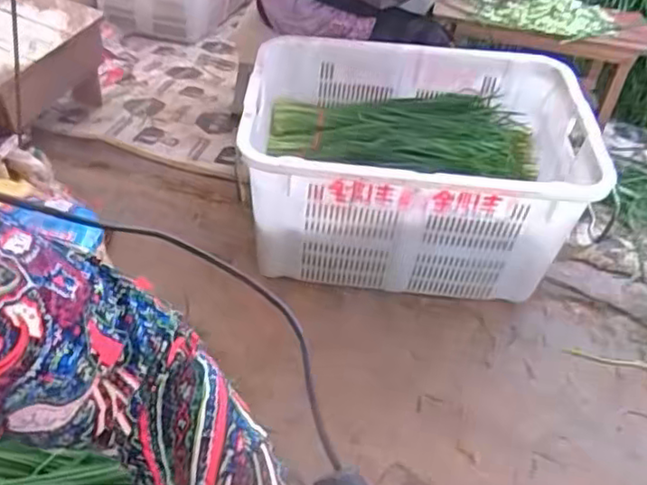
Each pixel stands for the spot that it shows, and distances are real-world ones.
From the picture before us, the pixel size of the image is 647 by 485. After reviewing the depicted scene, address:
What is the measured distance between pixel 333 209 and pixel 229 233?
0.389 m

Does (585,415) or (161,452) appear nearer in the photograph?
(161,452)

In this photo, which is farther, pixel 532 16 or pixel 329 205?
pixel 532 16

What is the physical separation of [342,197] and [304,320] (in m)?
0.265

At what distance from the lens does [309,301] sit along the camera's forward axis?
4.293 ft

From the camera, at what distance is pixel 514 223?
1.166m

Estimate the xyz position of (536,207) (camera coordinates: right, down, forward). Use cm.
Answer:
(36.9, -6.2, 113.1)

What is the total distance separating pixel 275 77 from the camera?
1.481 metres

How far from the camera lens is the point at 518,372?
1215 millimetres

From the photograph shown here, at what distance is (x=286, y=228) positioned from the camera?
1255mm

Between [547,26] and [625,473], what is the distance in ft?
3.432

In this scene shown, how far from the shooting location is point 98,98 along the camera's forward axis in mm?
1774

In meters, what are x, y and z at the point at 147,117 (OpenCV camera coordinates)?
(-0.490, -0.348, 1.734)

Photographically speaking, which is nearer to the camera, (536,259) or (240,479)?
(240,479)

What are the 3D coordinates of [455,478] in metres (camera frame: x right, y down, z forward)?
(0.212, 0.380, 1.037)

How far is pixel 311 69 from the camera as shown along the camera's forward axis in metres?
1.453

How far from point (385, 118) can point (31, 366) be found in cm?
121.4

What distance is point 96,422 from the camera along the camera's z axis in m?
0.312

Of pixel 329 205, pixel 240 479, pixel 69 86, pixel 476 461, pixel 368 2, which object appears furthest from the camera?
pixel 69 86

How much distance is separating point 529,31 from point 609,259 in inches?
23.04

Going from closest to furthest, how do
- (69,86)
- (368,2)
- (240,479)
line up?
1. (240,479)
2. (368,2)
3. (69,86)

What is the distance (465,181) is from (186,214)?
0.725 meters

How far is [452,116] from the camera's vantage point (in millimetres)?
1385
